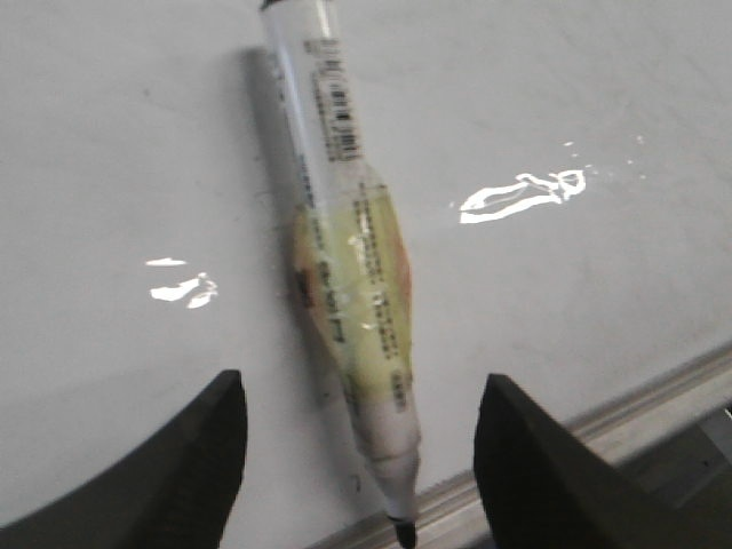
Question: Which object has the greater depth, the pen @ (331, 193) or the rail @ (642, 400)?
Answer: The rail is further away.

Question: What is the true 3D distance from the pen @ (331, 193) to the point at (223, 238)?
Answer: My estimate is 0.031 meters.

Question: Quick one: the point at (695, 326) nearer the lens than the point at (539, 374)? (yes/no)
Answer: no

